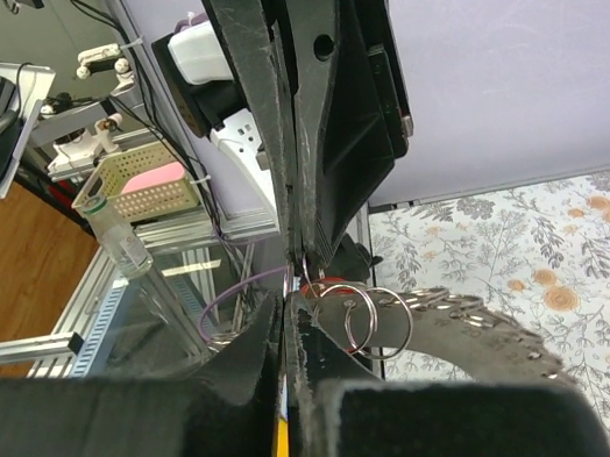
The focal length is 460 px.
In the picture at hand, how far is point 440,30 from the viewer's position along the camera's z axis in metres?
0.687

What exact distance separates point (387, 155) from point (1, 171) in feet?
1.767

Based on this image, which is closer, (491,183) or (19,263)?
(491,183)

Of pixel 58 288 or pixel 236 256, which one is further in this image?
pixel 58 288

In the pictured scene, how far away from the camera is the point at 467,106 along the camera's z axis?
760 millimetres

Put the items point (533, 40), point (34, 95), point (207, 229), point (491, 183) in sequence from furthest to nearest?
point (207, 229) > point (491, 183) > point (533, 40) > point (34, 95)

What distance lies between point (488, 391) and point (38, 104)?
2.134 ft

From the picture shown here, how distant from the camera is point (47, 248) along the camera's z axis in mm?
2182

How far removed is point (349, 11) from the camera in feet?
0.589

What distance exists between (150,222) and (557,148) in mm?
812

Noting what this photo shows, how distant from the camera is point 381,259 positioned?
0.723 m

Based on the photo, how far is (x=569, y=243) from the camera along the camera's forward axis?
2.137 ft

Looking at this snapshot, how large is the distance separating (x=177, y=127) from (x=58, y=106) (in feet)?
0.670

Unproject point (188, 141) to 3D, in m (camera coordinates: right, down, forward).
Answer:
(-0.209, -0.155, 0.809)

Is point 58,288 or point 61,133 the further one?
point 58,288

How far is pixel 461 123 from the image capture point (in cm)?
78.0

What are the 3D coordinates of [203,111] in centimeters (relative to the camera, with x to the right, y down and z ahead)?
(-12.0, -13.8, 53.5)

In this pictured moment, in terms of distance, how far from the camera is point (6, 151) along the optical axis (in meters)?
0.546

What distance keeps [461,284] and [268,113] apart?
54.3 cm

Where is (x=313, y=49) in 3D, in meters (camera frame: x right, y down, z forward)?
(0.003, -0.066, 0.168)

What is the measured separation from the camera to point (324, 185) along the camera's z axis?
0.549ft

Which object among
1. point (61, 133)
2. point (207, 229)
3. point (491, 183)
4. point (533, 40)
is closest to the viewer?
point (533, 40)

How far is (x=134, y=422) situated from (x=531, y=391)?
0.029m
